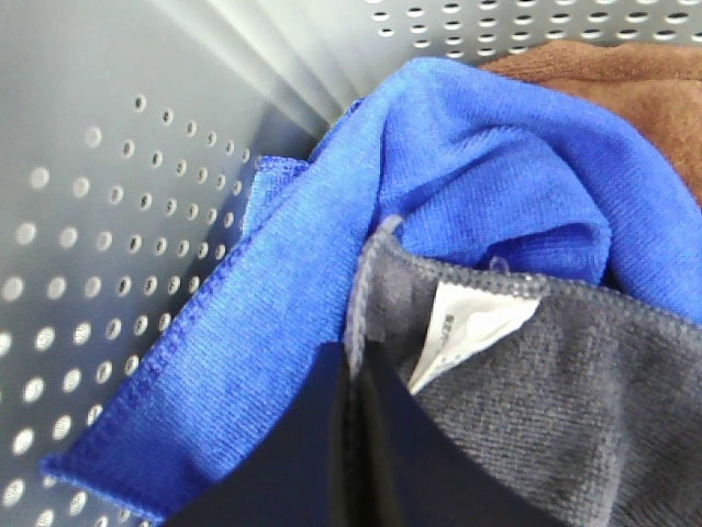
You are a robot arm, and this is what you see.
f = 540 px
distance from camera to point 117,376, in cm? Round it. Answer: 13 cm, roughly.
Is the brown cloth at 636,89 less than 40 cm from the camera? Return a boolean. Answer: True
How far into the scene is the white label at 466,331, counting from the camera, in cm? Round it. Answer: It's roughly 13 cm from the lens.
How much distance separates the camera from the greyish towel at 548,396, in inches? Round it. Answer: I'd estimate 5 in.
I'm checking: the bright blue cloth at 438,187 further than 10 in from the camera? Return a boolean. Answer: False
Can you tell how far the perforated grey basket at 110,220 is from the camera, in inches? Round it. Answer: Looks like 4 in.
